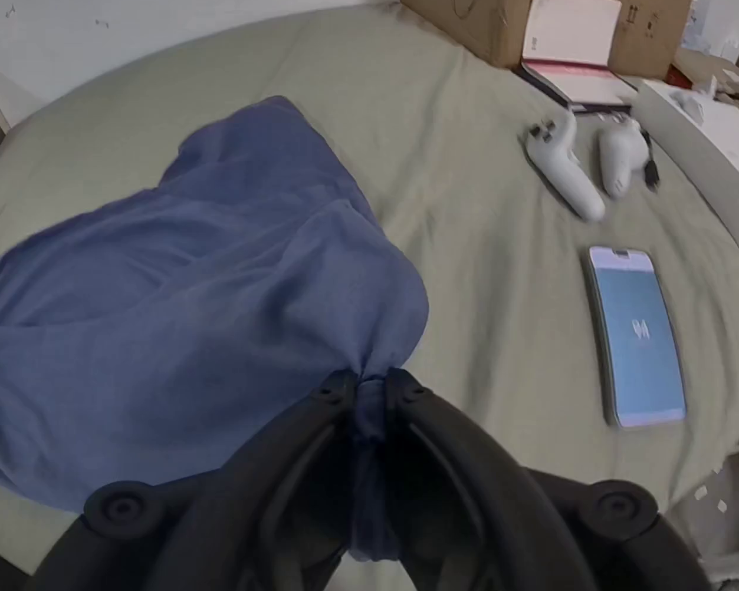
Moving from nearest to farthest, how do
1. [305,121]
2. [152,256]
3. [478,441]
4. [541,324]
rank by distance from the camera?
[478,441] → [541,324] → [152,256] → [305,121]

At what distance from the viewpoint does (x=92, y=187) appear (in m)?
0.332

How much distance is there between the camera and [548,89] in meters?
0.386

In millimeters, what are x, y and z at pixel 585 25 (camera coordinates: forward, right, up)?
(366, 390, 450)

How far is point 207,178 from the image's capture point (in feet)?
0.926

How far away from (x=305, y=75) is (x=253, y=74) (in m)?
0.107

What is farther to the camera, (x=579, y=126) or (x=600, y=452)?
(x=579, y=126)

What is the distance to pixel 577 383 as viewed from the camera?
195mm

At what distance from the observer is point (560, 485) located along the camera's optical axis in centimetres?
5.7

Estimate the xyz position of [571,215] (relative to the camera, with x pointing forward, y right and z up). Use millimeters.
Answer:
(270, 190, 68)

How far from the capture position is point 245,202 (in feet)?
0.870

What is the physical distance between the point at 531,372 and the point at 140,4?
1213 mm

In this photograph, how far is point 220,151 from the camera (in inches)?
11.93

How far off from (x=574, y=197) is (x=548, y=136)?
73 millimetres

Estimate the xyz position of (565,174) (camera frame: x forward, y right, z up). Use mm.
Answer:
(269, 189, 109)

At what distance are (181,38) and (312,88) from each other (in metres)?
0.727

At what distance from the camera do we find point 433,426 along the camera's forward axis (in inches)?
3.09

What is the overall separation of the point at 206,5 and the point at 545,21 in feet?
2.962

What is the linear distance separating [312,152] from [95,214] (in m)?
0.254

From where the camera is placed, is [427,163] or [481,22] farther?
[481,22]

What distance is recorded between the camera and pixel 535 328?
0.712 feet

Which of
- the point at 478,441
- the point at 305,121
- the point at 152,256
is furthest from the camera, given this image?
the point at 305,121

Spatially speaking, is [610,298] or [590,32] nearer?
[610,298]
